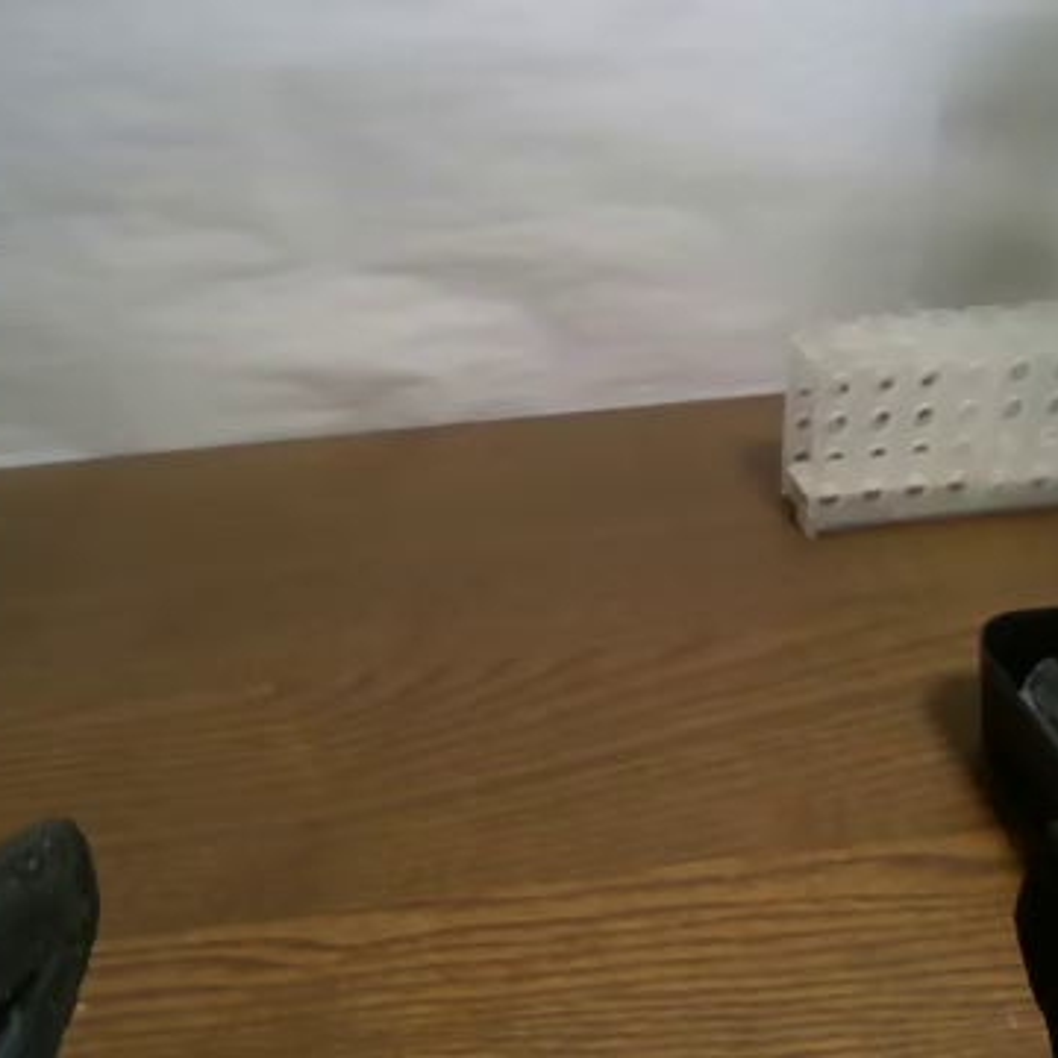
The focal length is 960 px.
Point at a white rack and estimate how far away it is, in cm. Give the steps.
Position in the image: (977, 409)
Edge pixels: (967, 310), (987, 508)
Apparent span = √((987 - 967)² + (508 - 310)²) = 199 px
Real span ≈ 10.1 cm
Distance = focal length · real span / apparent span = 960 · 10.1 / 199 = 48.7 cm
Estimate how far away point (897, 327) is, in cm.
47.6
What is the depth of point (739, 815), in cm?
32.9
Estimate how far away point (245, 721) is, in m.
0.389
